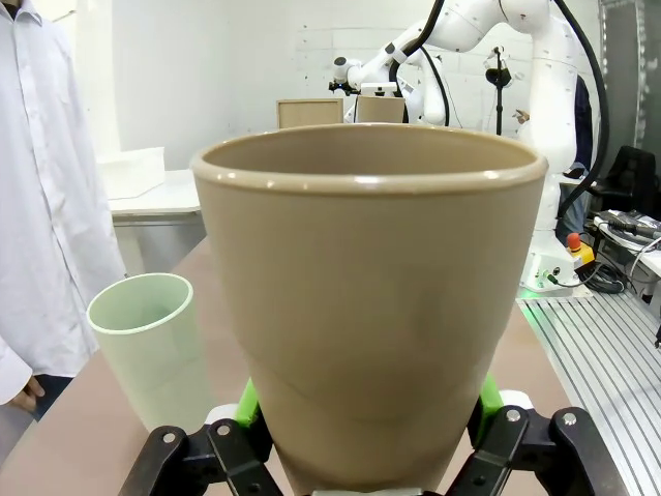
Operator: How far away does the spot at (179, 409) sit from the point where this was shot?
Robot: About 26.5 centimeters
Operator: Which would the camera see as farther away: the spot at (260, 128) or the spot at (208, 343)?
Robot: The spot at (260, 128)
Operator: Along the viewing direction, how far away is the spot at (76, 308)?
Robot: About 52.8 centimeters
